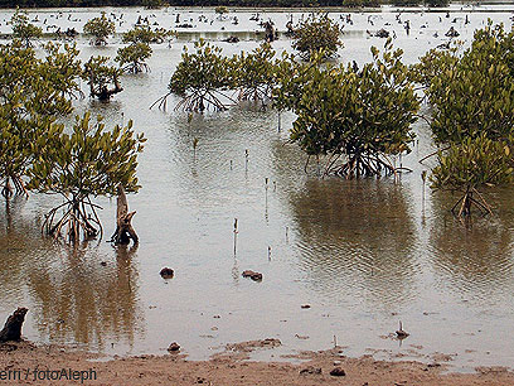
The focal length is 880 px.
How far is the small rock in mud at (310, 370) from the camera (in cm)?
1180.5
